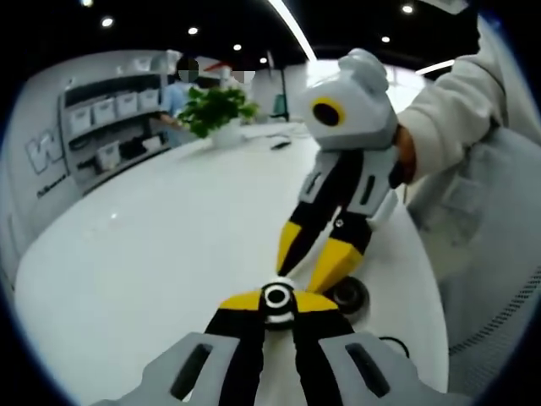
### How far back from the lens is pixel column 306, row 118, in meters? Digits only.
0.142

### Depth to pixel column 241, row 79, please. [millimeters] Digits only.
3454

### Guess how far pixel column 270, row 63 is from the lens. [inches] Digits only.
63.2

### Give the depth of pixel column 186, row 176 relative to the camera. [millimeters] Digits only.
456

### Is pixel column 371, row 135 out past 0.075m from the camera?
yes

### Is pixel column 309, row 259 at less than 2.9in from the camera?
no

